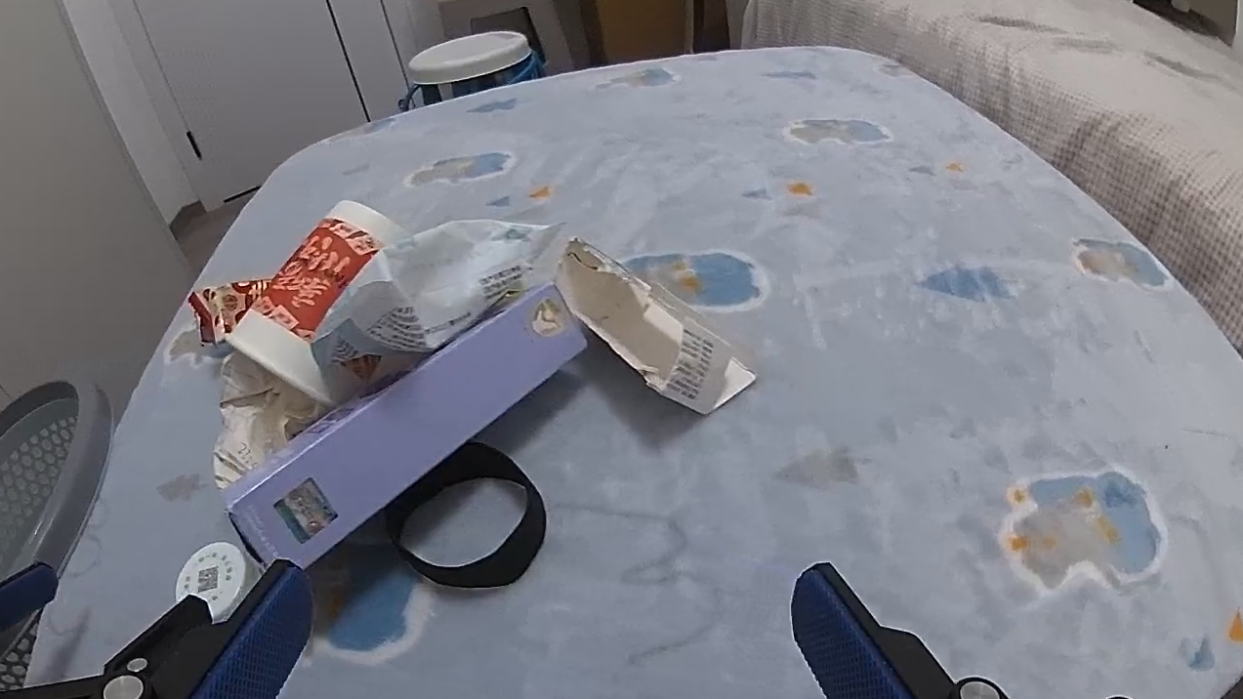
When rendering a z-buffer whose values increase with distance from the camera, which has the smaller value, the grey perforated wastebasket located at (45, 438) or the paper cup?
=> the paper cup
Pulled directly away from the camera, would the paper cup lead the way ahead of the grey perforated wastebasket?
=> no
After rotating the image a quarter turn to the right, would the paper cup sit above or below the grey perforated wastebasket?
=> below
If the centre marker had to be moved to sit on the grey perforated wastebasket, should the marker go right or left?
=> left
